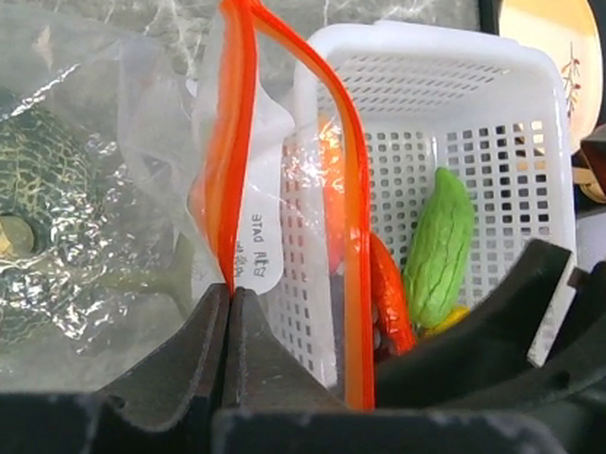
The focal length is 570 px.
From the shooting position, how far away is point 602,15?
0.687 m

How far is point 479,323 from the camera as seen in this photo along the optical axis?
0.240m

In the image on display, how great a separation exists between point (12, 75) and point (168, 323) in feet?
0.568

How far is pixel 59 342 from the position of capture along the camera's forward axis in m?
0.314

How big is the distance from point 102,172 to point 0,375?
127 millimetres

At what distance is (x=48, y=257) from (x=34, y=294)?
0.021 m

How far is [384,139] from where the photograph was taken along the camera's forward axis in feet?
1.560

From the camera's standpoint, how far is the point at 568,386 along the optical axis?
7.06 inches

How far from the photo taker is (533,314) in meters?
0.240

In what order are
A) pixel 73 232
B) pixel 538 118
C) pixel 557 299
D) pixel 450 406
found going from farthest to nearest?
pixel 538 118 > pixel 73 232 > pixel 557 299 > pixel 450 406

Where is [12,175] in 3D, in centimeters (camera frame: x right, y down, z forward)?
(-15.3, -2.7, 28.8)

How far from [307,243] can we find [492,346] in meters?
0.109

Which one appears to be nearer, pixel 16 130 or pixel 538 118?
pixel 16 130

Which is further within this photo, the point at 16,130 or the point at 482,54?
the point at 482,54

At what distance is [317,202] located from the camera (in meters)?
0.303

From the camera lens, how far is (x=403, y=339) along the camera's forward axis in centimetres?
43.9

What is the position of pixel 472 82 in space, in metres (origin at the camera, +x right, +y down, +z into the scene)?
(0.125, -0.108, 0.437)
